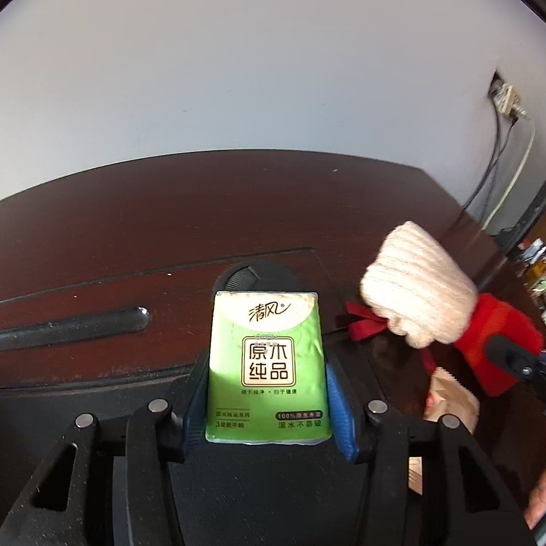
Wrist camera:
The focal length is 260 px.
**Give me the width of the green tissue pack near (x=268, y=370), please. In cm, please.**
Approximately 4.6 centimetres

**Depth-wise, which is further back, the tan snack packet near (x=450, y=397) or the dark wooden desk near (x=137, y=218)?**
The dark wooden desk

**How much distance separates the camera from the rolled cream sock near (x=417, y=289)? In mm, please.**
Approximately 133 millimetres

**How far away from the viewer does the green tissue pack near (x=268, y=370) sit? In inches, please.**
Approximately 3.8 inches

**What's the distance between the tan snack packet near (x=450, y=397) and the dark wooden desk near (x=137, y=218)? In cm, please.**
Approximately 27.5 centimetres

